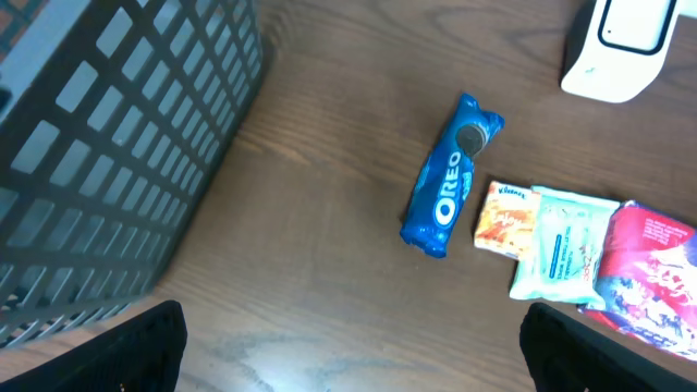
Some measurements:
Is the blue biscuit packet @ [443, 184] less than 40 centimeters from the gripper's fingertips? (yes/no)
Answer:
Yes
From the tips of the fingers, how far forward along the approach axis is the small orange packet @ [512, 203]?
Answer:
Estimated 26 centimeters.
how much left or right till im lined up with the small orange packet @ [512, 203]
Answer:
17 centimeters to the right, roughly.
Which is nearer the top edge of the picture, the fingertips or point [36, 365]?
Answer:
The fingertips are nearer the top of the picture than point [36, 365].
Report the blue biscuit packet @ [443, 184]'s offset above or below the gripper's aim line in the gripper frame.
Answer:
Move 8 centimeters down.
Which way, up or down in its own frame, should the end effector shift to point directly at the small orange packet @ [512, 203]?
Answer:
Go down.
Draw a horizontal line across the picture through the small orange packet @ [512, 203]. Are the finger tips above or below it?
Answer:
In the picture, the finger tips are below the small orange packet @ [512, 203].
